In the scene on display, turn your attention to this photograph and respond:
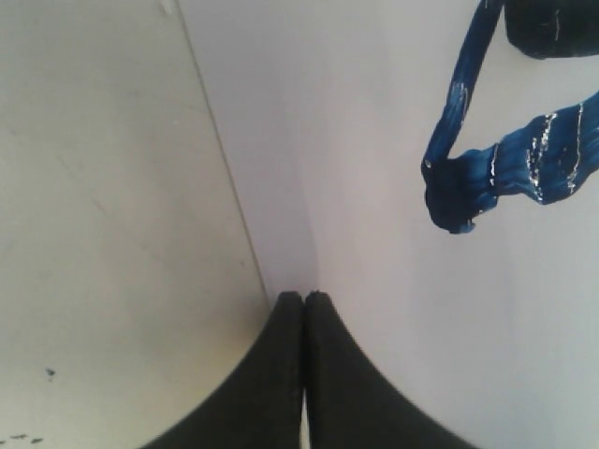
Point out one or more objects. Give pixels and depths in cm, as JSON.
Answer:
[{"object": "paper", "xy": [393, 112], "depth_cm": 13.5}]

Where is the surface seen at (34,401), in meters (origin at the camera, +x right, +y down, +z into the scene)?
(-0.059, 0.044, 0.104)

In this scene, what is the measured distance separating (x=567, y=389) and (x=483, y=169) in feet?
0.36

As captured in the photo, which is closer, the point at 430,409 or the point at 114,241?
the point at 114,241

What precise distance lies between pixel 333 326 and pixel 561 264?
0.13 m

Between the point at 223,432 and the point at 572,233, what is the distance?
0.17 meters

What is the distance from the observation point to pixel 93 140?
0.10 m

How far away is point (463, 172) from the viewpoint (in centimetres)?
15.0

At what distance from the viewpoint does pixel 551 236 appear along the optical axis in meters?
0.17

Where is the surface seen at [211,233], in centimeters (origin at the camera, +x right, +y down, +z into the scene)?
(-2.2, 0.7, 11.6)

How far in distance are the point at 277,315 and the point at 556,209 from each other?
4.99 inches

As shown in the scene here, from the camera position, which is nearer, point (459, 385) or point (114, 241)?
point (114, 241)

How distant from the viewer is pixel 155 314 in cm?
11.3

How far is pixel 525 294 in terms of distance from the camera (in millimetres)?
174

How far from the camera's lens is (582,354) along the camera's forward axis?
196mm

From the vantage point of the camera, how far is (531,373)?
0.18 metres

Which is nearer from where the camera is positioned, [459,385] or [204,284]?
[204,284]

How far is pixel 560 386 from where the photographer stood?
19.2 cm
